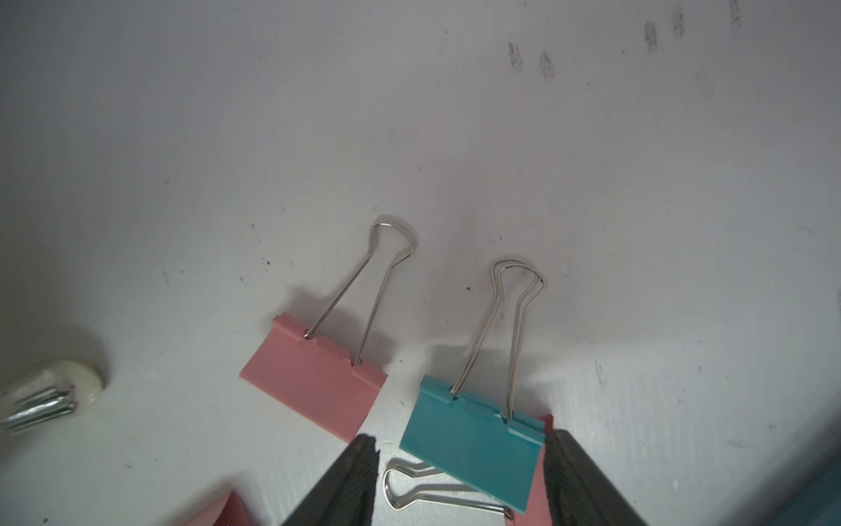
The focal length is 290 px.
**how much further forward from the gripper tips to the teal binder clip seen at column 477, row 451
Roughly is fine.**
1 centimeter

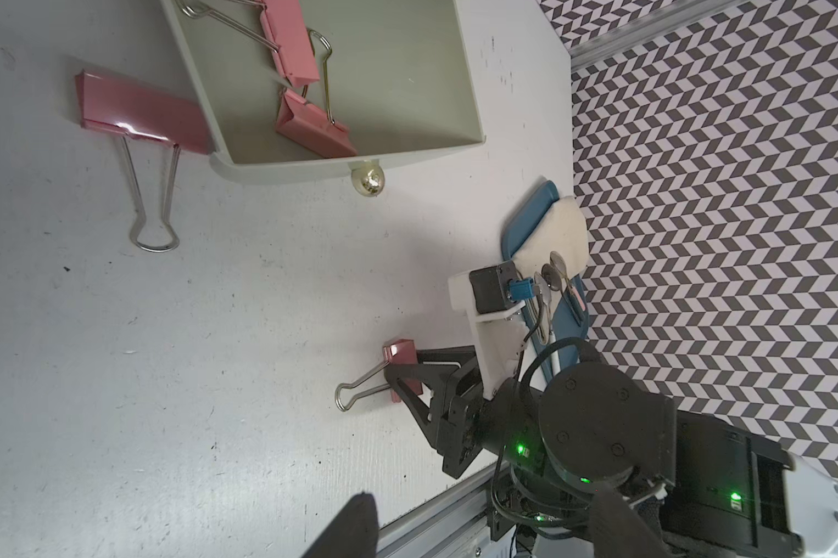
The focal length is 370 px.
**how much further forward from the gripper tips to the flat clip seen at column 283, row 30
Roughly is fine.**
22 centimeters

